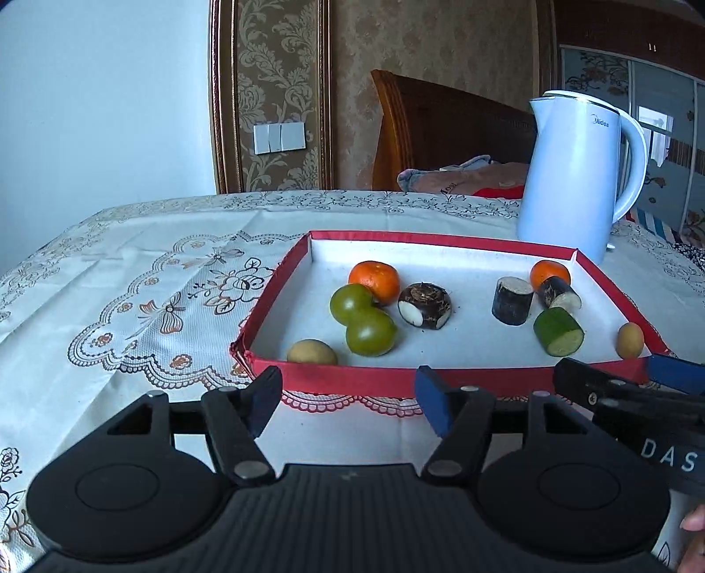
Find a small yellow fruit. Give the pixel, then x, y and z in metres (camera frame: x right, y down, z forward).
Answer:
(310, 352), at (-0.023, 0.035, 0.196)

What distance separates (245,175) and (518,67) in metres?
2.163

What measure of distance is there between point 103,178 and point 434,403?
40.23 inches

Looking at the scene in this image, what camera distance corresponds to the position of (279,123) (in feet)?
2.936

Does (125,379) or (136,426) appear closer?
(136,426)

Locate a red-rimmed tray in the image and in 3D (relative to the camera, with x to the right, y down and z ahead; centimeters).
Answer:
(273,291), at (-5.8, -0.2, 25.6)

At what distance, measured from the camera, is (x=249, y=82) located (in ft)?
2.548

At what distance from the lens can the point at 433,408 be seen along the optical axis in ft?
0.362

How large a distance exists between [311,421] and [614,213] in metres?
0.504

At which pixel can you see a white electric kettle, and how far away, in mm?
(577,176), 332 mm

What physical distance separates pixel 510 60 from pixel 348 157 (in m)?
1.627

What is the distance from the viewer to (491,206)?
57.9 centimetres

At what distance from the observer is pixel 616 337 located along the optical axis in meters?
0.227

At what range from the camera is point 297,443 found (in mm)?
167

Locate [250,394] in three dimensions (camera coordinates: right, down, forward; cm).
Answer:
(-3.3, 3.4, 10.6)

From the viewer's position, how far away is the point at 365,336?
0.212m

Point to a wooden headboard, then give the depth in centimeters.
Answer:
(432,132), 124.3 centimeters

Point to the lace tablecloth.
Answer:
[154,287]

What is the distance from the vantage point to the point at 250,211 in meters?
0.515

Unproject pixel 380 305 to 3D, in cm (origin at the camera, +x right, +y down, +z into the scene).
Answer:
(2.7, 1.0, 27.4)

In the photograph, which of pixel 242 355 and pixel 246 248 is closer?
pixel 242 355

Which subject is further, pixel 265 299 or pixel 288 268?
pixel 288 268
